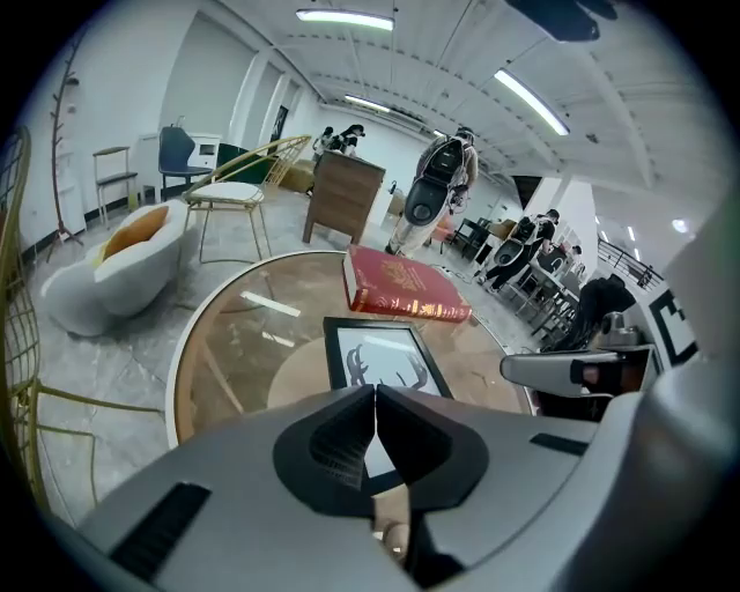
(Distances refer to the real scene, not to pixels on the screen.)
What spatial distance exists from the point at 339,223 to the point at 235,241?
2.674ft

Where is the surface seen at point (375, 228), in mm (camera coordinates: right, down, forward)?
(32, -1134, 2678)

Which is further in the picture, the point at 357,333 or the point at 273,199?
the point at 273,199

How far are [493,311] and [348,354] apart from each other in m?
2.23

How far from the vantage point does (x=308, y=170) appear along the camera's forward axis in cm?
288.7

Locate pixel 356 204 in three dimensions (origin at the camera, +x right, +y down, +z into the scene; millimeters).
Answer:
(-123, -706, 1197)

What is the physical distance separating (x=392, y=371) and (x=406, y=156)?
610.5 centimetres

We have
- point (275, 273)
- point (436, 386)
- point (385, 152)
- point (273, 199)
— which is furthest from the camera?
point (385, 152)

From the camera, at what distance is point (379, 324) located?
268 millimetres

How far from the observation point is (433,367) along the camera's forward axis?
24.0 cm

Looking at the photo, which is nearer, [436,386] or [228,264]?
[436,386]

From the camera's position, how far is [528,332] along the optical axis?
1900 millimetres

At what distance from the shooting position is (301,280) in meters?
0.36

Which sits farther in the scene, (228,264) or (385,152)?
(385,152)

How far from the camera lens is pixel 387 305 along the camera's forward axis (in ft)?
0.90

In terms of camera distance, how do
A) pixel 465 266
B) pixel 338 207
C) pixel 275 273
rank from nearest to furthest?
pixel 275 273 → pixel 338 207 → pixel 465 266

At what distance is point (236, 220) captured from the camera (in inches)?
52.04

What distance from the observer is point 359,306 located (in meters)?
0.27

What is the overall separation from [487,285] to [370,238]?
6.576 ft

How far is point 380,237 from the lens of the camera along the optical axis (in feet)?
7.76

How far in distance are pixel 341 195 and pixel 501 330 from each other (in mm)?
1969

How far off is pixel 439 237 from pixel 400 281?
9.632 feet

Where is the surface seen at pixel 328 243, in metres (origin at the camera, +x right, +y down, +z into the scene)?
(-0.414, -0.520, 1.562)
